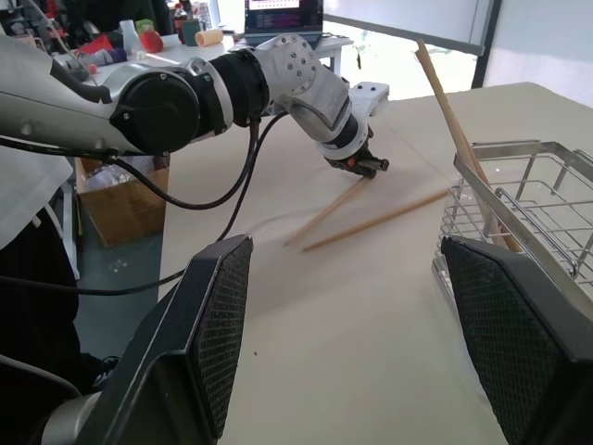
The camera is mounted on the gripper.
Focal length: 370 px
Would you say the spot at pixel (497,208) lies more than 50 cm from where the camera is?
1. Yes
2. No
2
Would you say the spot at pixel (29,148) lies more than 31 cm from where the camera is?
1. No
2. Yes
1
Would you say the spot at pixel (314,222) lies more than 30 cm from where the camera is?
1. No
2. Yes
2
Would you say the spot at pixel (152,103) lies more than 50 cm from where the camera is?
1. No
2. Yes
1
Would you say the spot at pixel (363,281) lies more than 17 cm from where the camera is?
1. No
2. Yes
2
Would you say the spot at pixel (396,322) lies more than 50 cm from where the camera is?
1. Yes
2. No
2
